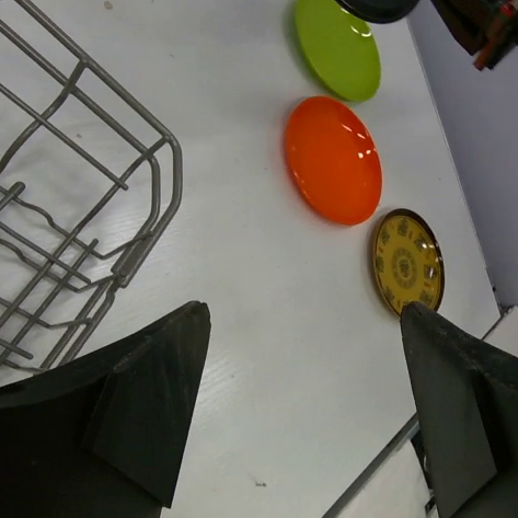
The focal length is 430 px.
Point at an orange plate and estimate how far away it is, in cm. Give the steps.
Location: (332, 157)
Opposite edges: (313, 98), (353, 224)
Apparent size = sqrt((353 - 313)^2 + (224 - 98)^2) = 132 px
True size: about 14.8 cm
Distance = focal length * true size / apparent size = 430 * 14.8 / 132 = 48.2 cm
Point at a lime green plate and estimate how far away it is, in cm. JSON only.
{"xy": [336, 42], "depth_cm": 53.8}
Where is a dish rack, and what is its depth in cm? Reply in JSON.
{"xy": [64, 268], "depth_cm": 28.3}
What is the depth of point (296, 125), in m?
0.46
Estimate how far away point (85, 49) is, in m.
0.33
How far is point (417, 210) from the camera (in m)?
0.61
